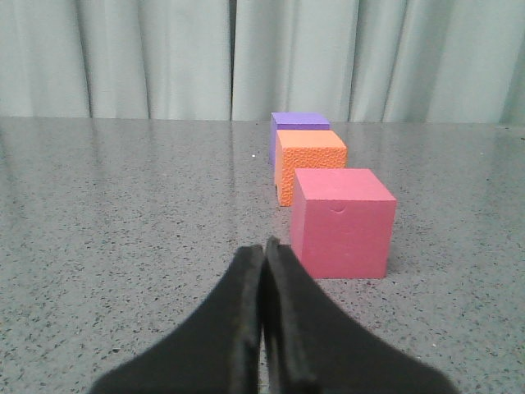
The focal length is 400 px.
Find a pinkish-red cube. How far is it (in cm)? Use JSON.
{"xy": [343, 208], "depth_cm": 26.0}
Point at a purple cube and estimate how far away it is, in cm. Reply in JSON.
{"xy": [283, 121], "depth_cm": 46.5}
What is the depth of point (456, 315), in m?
0.25
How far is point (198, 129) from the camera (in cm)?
65.6
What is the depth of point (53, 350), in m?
0.21
